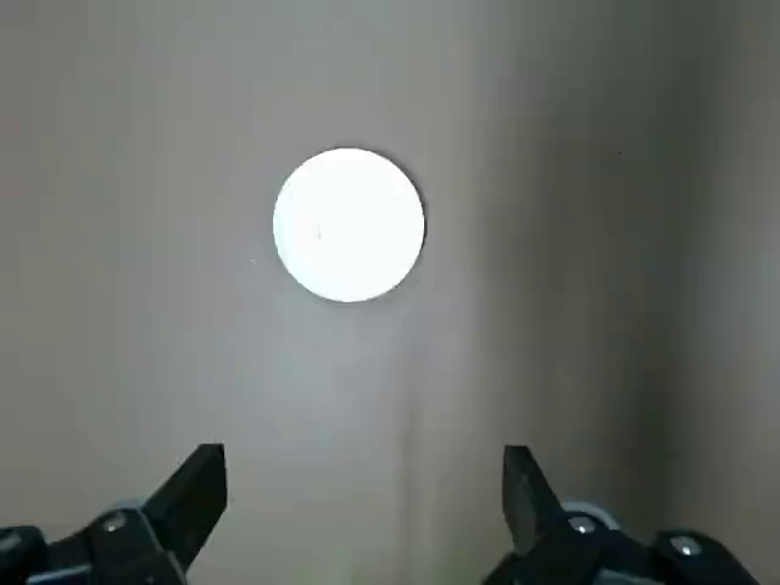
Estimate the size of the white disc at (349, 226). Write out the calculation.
Physical size: about 18.6 cm
Endpoints: (349, 149), (349, 301)
Apparent size = 301 - 149 = 152 px
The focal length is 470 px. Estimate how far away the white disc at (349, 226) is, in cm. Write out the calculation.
Depth = focal length * physical size / apparent size = 470 * 18.6 / 152 = 57.5 cm
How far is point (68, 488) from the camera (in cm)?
66.5
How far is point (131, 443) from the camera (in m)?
0.65
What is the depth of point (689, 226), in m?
0.58
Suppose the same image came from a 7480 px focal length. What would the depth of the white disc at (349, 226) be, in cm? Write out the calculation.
Depth = focal length * physical size / apparent size = 7480 * 18.6 / 152 = 915.3 cm
